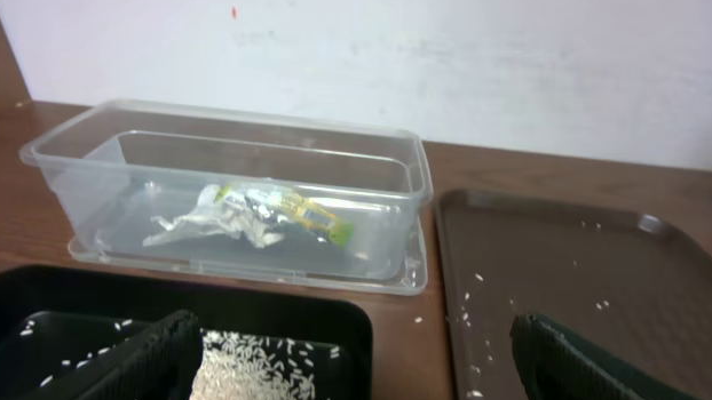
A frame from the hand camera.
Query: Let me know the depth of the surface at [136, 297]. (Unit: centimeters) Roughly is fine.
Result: 28 cm
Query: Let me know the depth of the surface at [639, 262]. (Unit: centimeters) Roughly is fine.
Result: 40 cm
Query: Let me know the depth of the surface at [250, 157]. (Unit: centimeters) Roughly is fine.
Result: 40 cm
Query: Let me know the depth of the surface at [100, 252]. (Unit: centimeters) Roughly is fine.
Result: 33 cm
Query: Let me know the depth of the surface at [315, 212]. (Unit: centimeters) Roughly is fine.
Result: 29 cm
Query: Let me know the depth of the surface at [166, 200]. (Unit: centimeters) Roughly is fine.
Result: 29 cm
